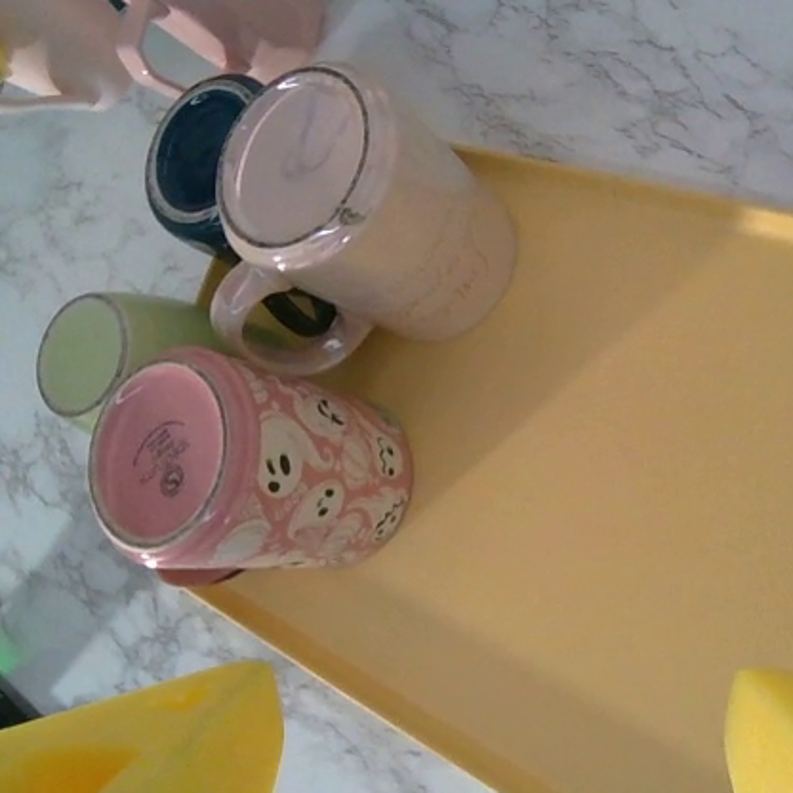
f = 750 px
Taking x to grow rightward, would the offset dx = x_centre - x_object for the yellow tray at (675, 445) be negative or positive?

negative

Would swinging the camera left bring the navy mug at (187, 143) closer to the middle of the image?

yes

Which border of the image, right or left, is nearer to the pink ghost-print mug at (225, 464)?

left

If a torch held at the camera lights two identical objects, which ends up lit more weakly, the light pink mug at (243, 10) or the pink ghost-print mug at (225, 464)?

the light pink mug

